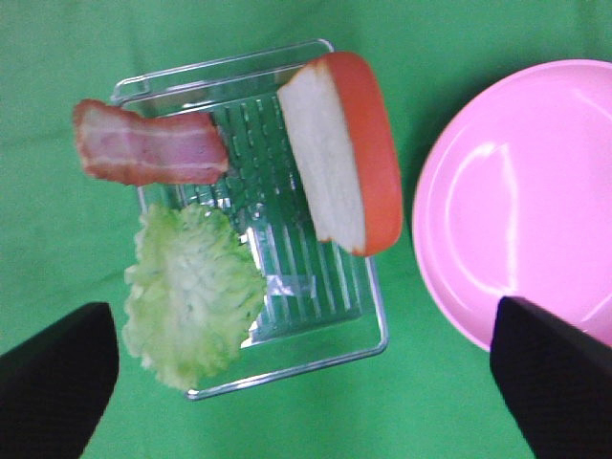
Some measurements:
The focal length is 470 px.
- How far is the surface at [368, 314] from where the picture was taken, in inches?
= 13.7
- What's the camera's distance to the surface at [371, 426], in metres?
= 0.357
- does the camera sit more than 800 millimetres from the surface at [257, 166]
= No.
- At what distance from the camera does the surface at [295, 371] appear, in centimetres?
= 29.9
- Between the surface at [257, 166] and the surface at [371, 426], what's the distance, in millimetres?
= 211
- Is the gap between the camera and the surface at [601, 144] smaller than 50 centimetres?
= Yes.
